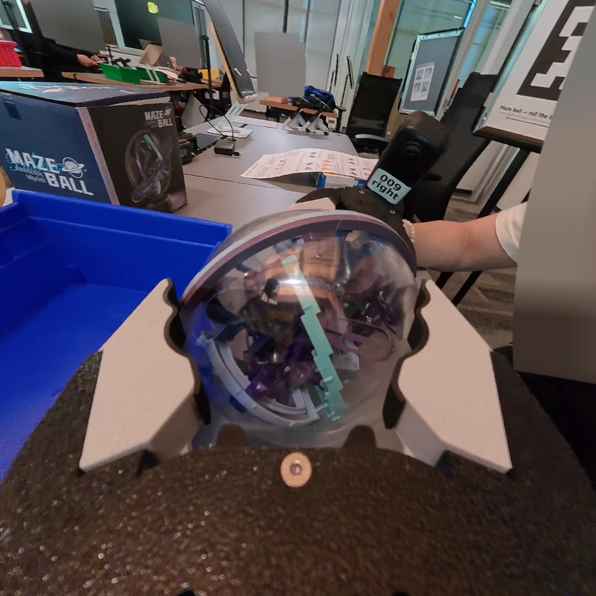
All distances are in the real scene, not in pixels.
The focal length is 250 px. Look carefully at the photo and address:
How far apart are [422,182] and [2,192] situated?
4.208ft

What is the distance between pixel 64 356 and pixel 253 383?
0.210 m

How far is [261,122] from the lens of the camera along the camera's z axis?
4.903ft

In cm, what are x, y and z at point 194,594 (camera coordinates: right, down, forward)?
(-1.5, 4.4, 3.7)

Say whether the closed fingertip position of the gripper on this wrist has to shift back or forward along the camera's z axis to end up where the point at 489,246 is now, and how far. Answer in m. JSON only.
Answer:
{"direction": "forward", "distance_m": 0.251}

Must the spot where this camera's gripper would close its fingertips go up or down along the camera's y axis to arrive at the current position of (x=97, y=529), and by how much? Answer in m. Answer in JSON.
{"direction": "down", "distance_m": 0.055}

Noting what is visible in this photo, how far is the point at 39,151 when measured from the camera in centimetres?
31.7

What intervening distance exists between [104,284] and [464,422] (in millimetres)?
362

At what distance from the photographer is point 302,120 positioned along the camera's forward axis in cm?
144.1

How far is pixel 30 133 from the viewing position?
30.3 cm

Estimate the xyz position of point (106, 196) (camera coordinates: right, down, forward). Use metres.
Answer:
(-0.258, -0.137, 0.337)

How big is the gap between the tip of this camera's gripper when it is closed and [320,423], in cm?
8.6

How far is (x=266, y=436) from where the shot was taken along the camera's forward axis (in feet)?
0.466

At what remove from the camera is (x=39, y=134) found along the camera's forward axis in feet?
0.990

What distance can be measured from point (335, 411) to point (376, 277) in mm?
73

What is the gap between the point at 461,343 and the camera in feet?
0.281

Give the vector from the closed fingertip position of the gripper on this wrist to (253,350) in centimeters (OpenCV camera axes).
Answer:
(-2.3, 4.2, -2.4)

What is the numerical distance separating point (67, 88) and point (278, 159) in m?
0.587

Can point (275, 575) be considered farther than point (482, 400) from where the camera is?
No

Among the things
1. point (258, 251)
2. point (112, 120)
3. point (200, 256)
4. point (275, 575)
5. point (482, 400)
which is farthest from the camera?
point (112, 120)

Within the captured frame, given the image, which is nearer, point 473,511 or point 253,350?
point 473,511

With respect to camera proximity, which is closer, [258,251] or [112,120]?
[258,251]

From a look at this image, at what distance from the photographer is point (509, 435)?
6.0 centimetres

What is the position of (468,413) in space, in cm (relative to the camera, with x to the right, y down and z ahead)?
(4.4, 3.0, 6.4)

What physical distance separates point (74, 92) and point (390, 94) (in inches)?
120.87

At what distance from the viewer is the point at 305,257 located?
0.405 feet

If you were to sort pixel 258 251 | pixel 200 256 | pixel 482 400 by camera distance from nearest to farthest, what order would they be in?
pixel 482 400
pixel 258 251
pixel 200 256
